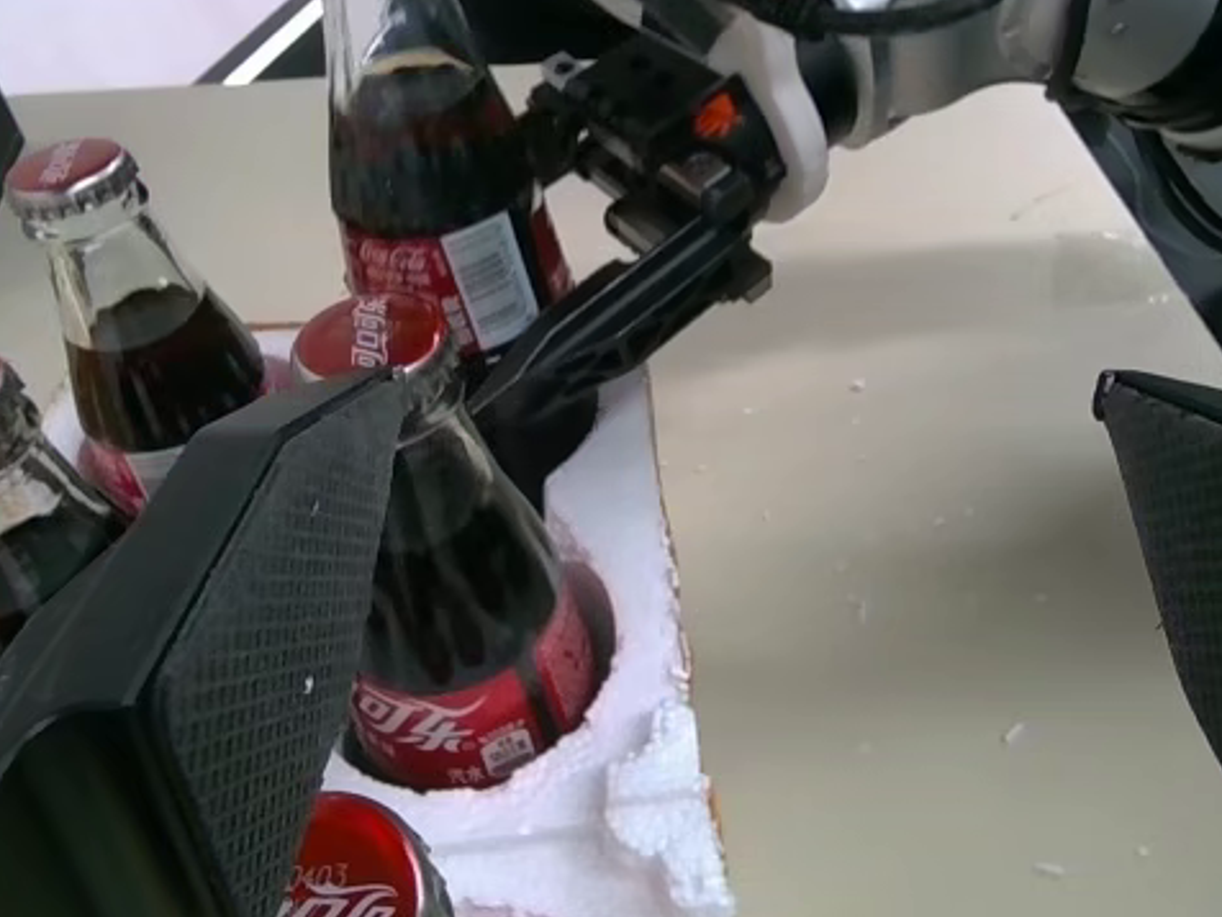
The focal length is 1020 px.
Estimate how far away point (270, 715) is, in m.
0.069
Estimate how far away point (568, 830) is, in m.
0.186
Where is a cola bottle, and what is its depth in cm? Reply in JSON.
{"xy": [435, 191], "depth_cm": 23.2}
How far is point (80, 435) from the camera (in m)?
0.271
